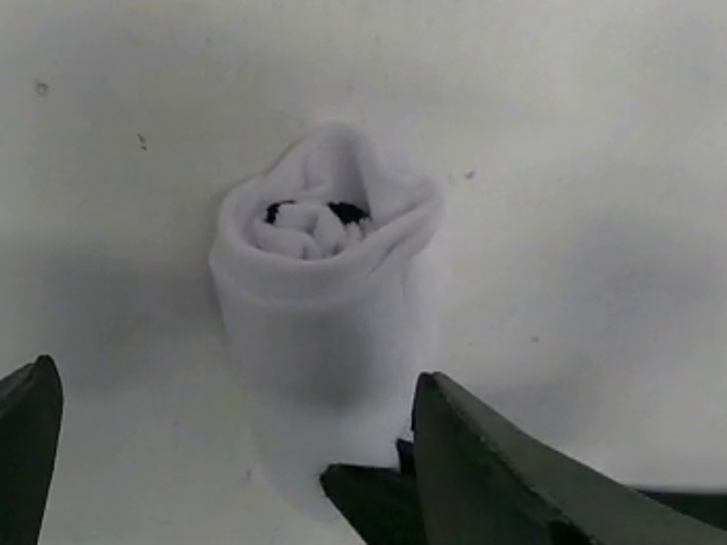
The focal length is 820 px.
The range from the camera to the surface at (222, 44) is 19.2 centimetres.
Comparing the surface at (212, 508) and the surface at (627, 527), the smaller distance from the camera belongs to the surface at (627, 527).
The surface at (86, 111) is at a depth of 17.9 centimetres.
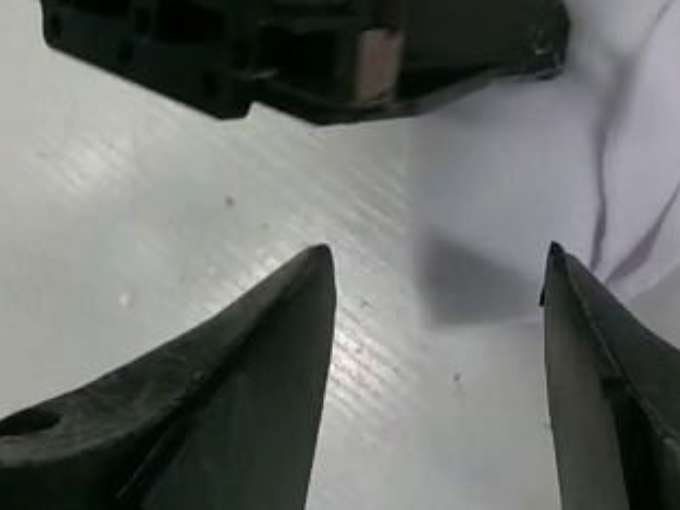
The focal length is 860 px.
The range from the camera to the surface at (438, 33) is 14.2 centimetres.
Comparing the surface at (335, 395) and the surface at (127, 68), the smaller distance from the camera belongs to the surface at (127, 68).
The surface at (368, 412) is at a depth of 21.8 centimetres.
